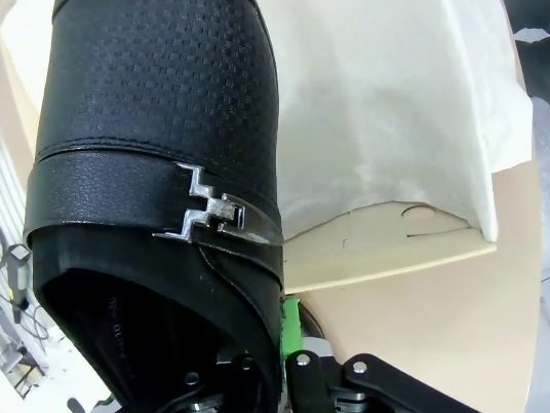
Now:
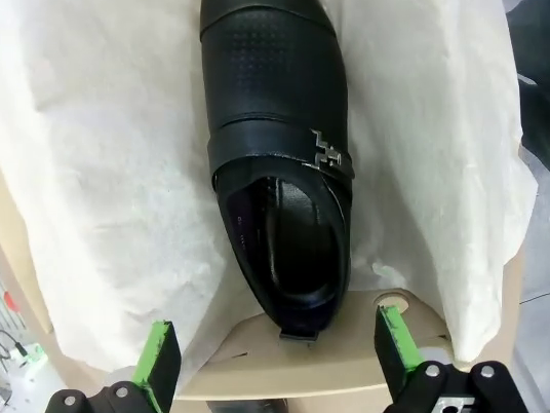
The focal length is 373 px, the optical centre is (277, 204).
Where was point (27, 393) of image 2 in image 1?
[64, 364]
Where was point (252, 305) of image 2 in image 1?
hidden
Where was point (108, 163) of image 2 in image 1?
hidden
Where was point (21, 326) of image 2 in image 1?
hidden
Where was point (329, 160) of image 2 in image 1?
moved
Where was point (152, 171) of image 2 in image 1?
hidden
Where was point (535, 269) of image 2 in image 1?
out of view
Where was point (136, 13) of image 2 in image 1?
out of view
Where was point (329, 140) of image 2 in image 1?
moved
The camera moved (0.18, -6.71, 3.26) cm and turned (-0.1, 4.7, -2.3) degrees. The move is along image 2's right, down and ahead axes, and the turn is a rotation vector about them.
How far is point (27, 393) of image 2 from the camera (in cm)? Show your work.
Match in image 1: (64, 364)
Lens distortion: too large to triangulate
Estimated depth ≈ 50.7 cm
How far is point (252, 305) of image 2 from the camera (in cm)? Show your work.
Match in image 1: hidden, so can't triangulate
Estimated depth ≈ 30.1 cm
